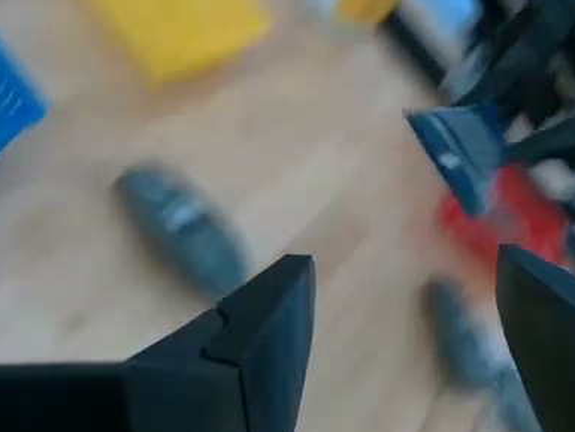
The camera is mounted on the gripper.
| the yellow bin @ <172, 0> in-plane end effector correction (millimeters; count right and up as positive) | [-185, 57] |
